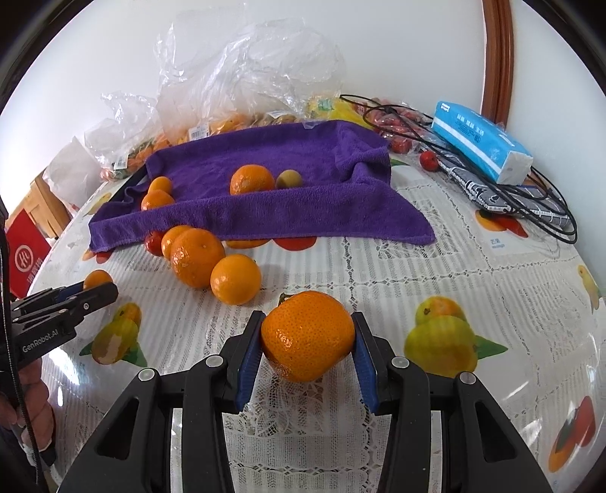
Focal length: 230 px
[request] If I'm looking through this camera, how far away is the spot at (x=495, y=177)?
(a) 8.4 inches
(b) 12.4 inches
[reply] (a) 8.4 inches
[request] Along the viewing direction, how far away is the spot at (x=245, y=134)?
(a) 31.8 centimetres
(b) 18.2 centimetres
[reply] (a) 31.8 centimetres
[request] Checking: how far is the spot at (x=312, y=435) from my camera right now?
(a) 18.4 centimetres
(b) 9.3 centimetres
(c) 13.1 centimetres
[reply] (b) 9.3 centimetres
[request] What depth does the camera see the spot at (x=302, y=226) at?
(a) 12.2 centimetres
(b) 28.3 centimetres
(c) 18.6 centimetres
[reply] (c) 18.6 centimetres
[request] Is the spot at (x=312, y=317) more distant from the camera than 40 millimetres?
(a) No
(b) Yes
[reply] (b) Yes
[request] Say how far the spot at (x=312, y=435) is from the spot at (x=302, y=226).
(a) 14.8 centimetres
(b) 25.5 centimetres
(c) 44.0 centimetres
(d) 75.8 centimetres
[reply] (a) 14.8 centimetres
